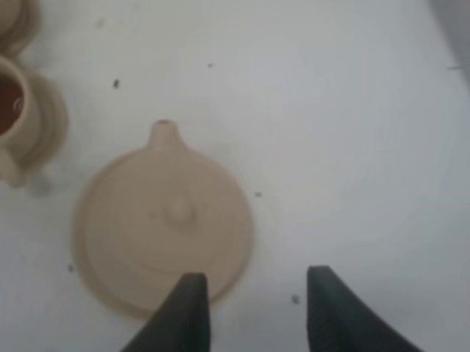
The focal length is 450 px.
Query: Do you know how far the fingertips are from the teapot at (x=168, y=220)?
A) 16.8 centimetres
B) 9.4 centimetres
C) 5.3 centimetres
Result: A)
